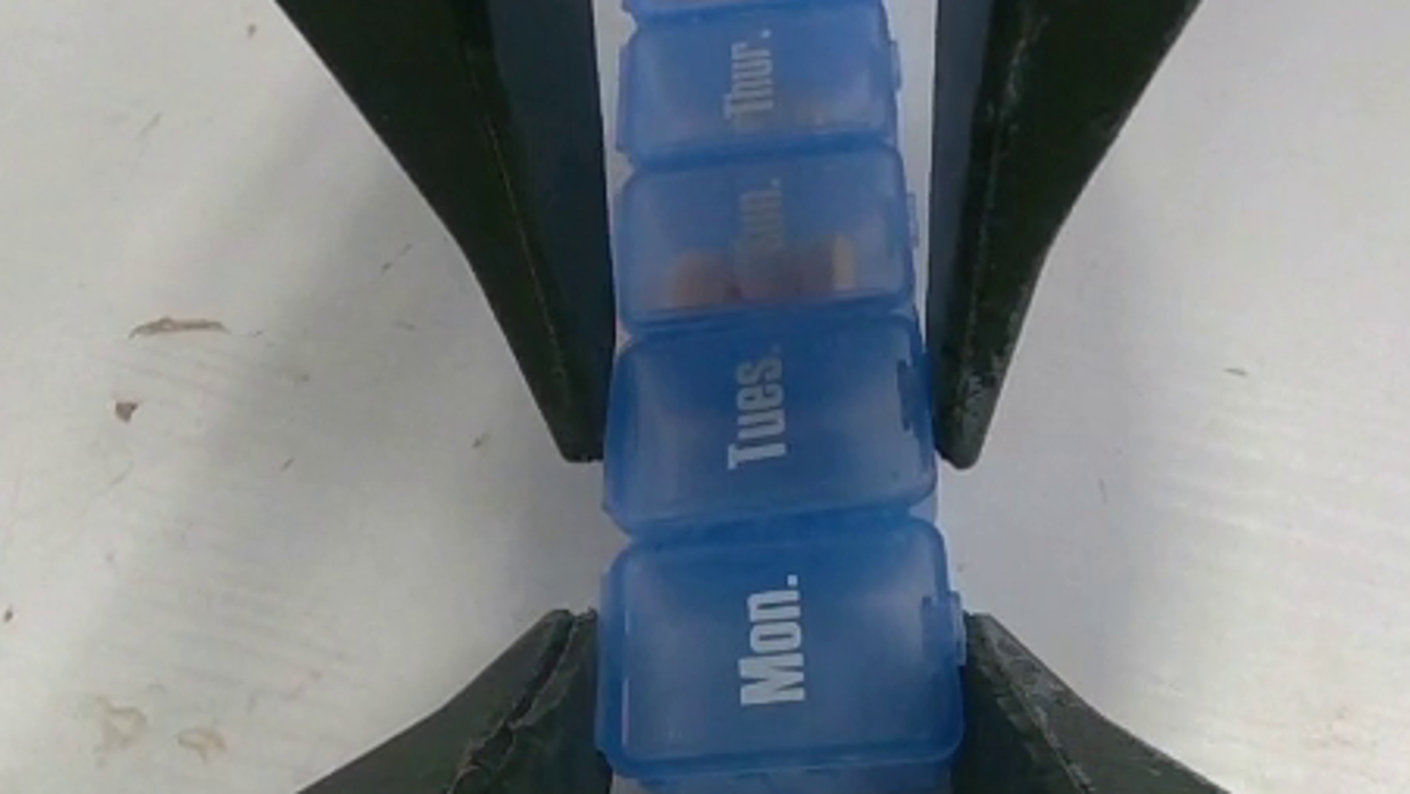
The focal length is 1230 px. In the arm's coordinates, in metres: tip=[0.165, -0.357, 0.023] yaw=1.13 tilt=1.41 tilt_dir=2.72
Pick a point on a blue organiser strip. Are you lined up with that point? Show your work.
Blue organiser strip: at (776, 608)
Where the gripper would land, going straight down: (783, 645)
Error right in the image ≈ 0.001 m
Error up in the image ≈ -0.003 m
Image right, in the arm's axes = (cos(yaw), sin(yaw)) = (cos(1.13), sin(1.13)) = (0.427, 0.904)
Image up, in the arm's axes = (-sin(yaw), cos(yaw)) = (-0.904, 0.427)
Move = error right × image right + error up × image up = 0.001 × (0.427, 0.904) + (-0.003) × (-0.904, 0.427) = (0.003, 0.000) m
Goal = tip + move = (0.165, -0.357) + (0.003, 0.000) = (0.168, -0.357) m
Length of the move = √(0.003² + 0.000²) = 0.003 m
Lined up (within 0.02 m)? 0.003 < 0.02, so yes
